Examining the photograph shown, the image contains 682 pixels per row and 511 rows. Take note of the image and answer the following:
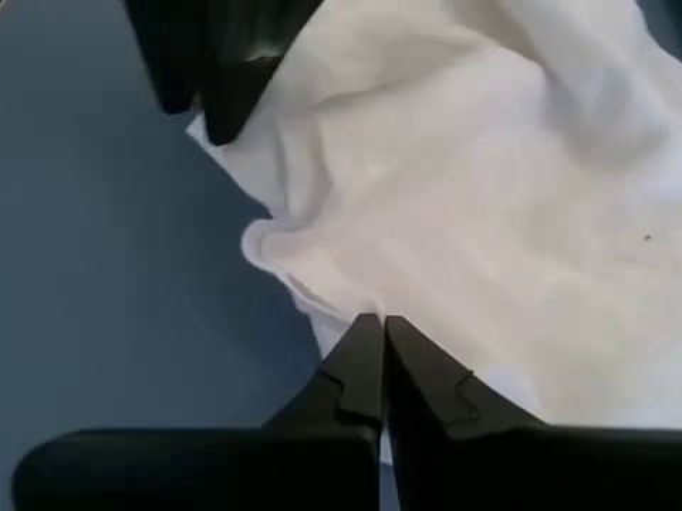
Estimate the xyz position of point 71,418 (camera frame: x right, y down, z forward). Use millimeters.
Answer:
(-72, 44, 121)

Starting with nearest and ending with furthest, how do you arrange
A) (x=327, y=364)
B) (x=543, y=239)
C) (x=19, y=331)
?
(x=327, y=364) → (x=19, y=331) → (x=543, y=239)

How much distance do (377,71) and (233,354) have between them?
122mm

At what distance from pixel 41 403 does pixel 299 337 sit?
73 millimetres

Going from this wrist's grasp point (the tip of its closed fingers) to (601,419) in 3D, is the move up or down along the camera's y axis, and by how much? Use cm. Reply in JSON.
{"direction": "down", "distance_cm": 3.5}

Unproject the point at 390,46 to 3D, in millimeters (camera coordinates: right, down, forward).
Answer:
(20, -87, 190)

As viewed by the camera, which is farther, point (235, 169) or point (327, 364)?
point (235, 169)

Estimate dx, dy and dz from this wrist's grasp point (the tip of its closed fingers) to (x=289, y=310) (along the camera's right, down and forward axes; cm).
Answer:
(-2.5, -0.1, 4.2)

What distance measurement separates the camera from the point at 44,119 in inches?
6.76

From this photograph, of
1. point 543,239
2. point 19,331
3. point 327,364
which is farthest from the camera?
point 543,239

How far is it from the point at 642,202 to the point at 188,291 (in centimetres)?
17.9

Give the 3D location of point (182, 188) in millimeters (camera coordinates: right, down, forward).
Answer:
(-58, -25, 168)

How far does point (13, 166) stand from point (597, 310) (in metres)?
0.215

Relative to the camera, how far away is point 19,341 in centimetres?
12.8

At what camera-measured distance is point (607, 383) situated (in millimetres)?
157

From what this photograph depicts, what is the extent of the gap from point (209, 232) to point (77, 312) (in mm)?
49

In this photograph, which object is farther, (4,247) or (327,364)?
(4,247)

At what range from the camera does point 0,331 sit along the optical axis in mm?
128

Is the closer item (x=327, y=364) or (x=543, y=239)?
(x=327, y=364)

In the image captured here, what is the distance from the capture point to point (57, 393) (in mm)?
123

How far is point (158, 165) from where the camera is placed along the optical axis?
171mm

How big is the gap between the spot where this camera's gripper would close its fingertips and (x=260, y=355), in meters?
0.047

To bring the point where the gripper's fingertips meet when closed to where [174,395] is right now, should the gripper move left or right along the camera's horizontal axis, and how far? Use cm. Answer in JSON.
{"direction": "left", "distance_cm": 5.5}

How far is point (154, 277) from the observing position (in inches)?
5.79

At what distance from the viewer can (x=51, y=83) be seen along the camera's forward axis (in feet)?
0.596

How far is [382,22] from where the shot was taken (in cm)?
19.7

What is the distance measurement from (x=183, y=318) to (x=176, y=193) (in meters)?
0.050
